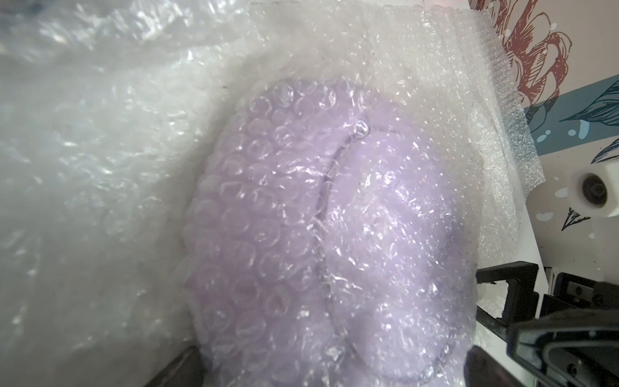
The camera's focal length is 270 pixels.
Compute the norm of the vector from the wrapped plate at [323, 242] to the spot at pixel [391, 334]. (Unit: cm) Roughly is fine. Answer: 5 centimetres.
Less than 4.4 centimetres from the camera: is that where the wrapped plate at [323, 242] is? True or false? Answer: False.
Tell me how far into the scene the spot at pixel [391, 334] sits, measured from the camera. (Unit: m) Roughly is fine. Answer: 0.11 metres.
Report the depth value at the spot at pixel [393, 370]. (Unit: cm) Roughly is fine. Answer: 11 centimetres.
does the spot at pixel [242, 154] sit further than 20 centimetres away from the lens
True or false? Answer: False.
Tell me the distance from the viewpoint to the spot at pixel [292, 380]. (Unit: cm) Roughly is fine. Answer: 9 centimetres.
